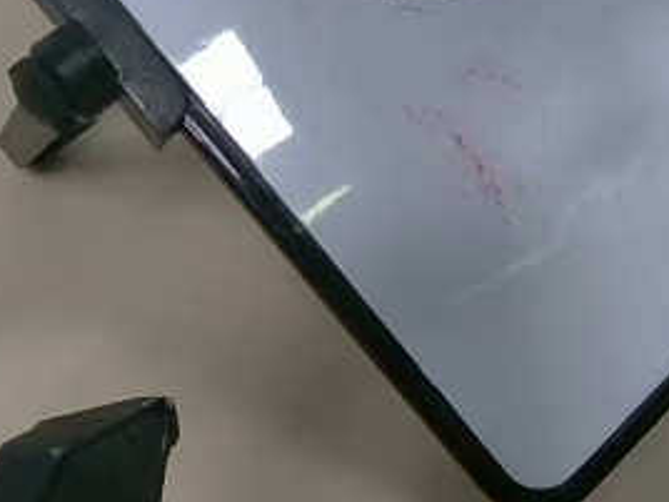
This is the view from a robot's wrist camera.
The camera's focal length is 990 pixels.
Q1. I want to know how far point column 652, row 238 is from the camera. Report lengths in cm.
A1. ~18.3 cm.

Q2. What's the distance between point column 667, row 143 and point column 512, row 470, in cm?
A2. ~7.1 cm.

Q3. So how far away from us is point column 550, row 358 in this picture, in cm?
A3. ~17.2 cm.

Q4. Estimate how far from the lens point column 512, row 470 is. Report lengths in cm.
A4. ~16.5 cm.

